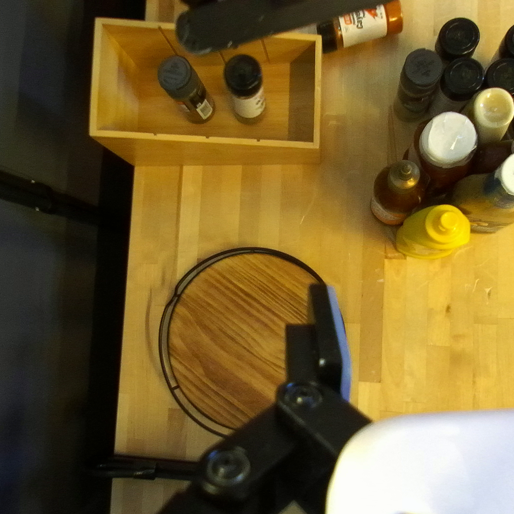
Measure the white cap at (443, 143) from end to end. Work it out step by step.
Actual span ≈ 5.6 cm
Edges: (429, 158), (468, 119)
Span in pixels = √((468 - 429)² + (158 - 119)²) = 55 px
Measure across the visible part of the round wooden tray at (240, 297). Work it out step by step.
Actual span ≈ 24.1 cm
Edges: (193, 419), (263, 248)
Span in pixels = √((263 - 193)² + (419 - 248)²) = 185 px
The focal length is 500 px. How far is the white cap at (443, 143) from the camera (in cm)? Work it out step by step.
Depth = focal length · actual span / span in pixels = 500 · 5.6 / 55 = 50.9 cm
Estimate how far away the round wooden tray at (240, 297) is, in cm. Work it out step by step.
Depth = focal length · actual span / span in pixels = 500 · 24.1 / 185 = 65.1 cm
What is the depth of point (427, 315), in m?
0.642
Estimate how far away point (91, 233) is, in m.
0.897
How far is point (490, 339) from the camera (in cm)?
62.8
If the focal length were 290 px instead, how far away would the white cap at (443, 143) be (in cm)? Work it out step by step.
Depth = focal length · actual span / span in pixels = 290 · 5.6 / 55 = 29.5 cm
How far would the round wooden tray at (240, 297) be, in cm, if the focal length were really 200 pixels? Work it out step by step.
Depth = focal length · actual span / span in pixels = 200 · 24.1 / 185 = 26.1 cm
